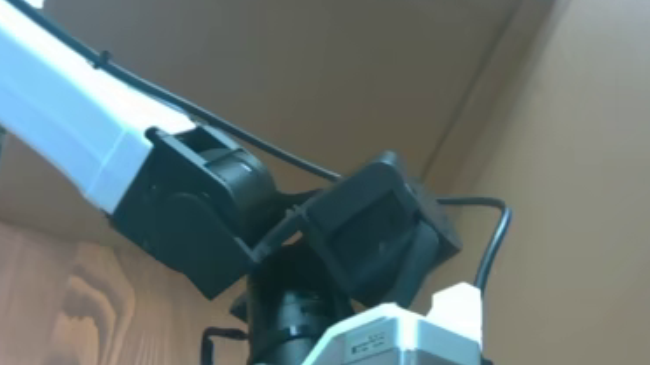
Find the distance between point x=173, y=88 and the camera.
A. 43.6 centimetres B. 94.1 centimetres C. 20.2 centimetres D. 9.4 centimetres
B
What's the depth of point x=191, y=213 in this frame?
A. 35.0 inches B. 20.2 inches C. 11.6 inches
C
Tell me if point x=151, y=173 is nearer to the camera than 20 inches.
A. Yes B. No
A
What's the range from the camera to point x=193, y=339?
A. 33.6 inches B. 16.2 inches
A
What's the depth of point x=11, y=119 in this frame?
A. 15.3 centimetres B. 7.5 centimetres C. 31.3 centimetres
C
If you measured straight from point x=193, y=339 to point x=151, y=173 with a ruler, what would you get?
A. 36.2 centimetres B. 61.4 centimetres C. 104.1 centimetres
B
